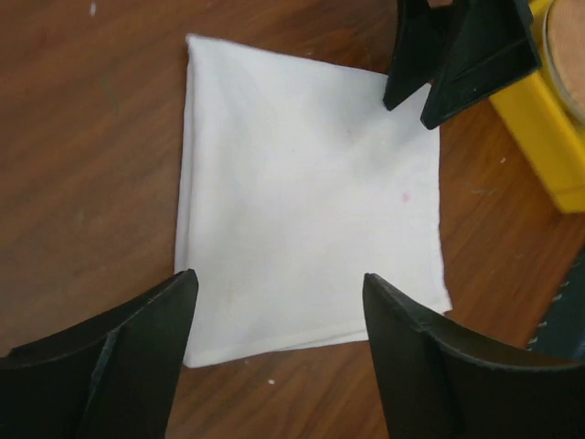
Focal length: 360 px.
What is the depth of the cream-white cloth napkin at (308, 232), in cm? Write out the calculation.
Real span ≈ 25.0 cm
Endpoints: (297, 58), (316, 344)
Span in the image = √((316 - 297)² + (344 - 58)²) = 287 px
Distance from the camera = focal length × real span / span in the image = 360 × 25.0 / 287 = 31.4 cm
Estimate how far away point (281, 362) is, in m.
0.281
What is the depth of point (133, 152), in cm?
26.5
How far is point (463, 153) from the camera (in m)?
0.383
